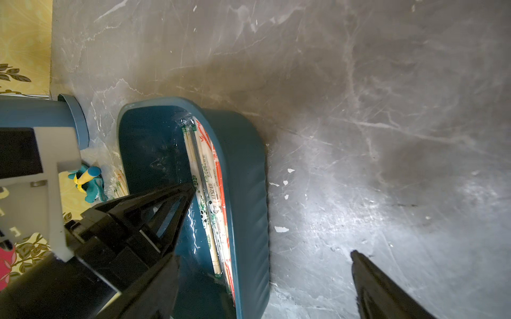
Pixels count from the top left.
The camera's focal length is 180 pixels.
Input: Compared with the jaws, is the dark teal plastic tray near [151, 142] on the left or the right?
Output: left
Input: What's the z-distance of the dark teal plastic tray from the camera? Give it in cm. Just the number.
Output: 21.6
